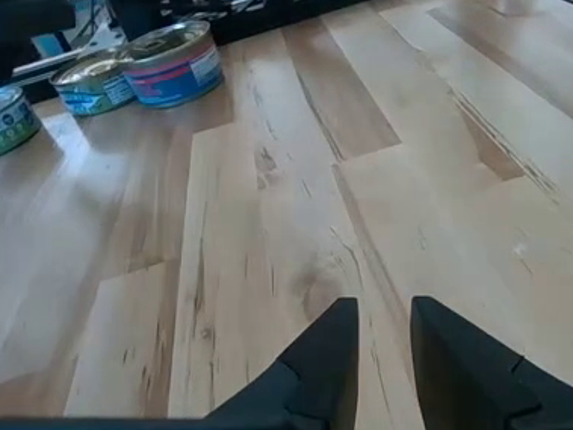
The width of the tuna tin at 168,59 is 78 mm.
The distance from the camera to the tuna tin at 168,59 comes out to 394 mm.
